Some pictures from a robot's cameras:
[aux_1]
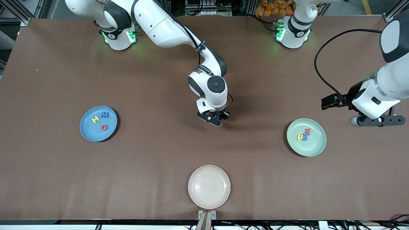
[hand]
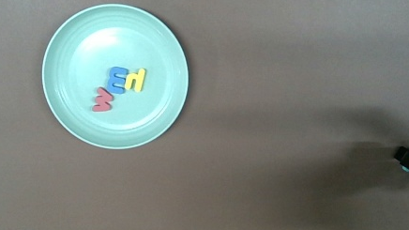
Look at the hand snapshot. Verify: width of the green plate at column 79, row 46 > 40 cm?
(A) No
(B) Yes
(A) No
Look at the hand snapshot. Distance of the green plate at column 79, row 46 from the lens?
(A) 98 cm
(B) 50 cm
(B) 50 cm
